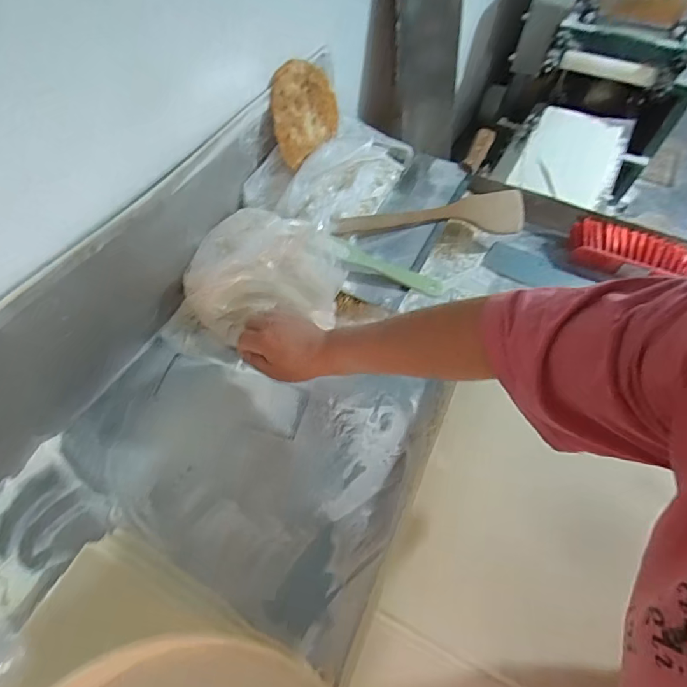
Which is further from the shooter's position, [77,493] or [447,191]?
[447,191]

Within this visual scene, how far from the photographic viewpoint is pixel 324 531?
485mm

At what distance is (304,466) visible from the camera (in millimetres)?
528

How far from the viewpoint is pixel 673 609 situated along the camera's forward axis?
0.834 ft

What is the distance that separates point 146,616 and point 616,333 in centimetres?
46.8

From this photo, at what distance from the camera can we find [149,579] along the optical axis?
1.412 feet

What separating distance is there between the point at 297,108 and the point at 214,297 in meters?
0.32

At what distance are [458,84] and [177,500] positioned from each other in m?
1.88

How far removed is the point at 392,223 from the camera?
2.255 feet

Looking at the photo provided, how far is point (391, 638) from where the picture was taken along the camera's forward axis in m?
0.40

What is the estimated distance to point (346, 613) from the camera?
1.433 ft

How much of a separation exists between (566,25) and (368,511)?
155.5 cm

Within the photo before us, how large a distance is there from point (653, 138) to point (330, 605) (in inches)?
74.19

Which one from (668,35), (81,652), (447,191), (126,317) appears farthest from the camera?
(668,35)

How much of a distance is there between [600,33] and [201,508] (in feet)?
5.46

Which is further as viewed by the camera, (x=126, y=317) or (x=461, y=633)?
(x=126, y=317)

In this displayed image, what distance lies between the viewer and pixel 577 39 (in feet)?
4.50

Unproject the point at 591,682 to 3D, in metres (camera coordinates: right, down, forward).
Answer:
(0.210, 0.291, 0.397)

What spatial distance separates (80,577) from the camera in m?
0.41

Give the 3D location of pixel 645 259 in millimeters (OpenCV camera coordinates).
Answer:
(451, -128, 714)

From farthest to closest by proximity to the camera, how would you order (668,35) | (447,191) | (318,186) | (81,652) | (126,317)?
(668,35) > (447,191) > (318,186) > (126,317) > (81,652)

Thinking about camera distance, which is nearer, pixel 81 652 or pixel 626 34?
pixel 81 652

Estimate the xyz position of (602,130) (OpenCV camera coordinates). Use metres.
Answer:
(0.798, -0.667, 1.461)
